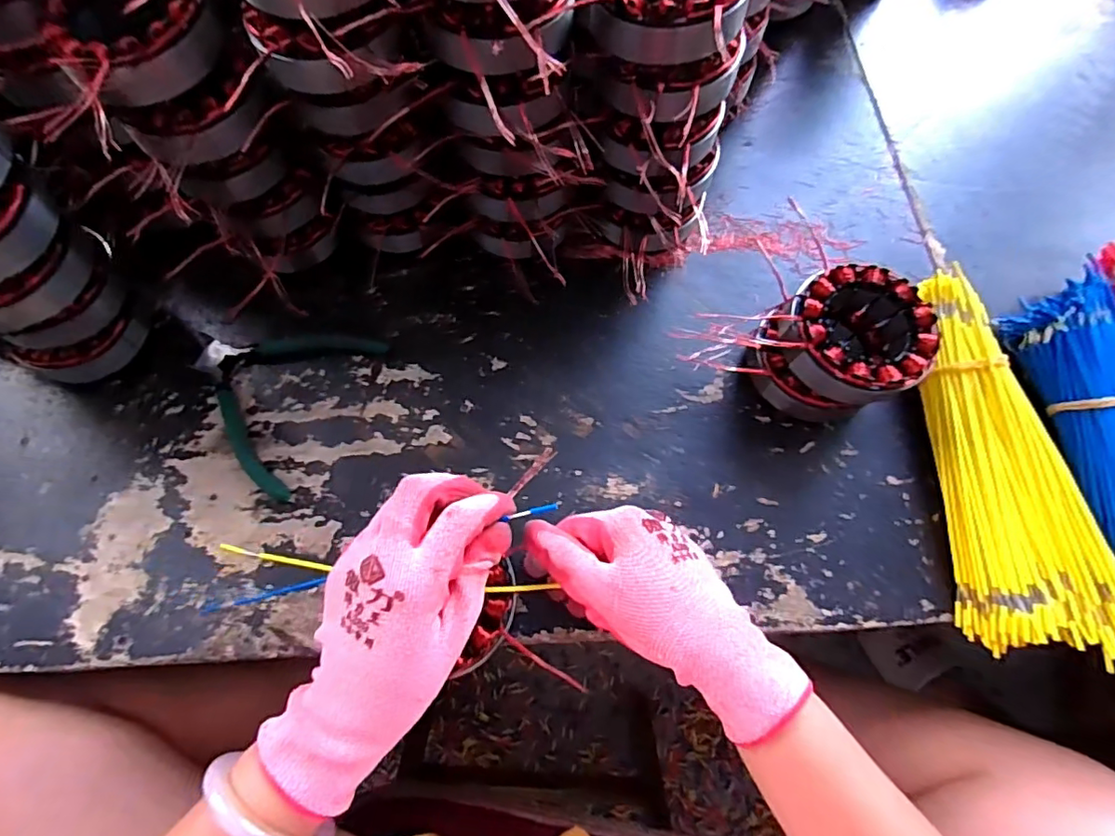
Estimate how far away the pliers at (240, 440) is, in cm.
40.9
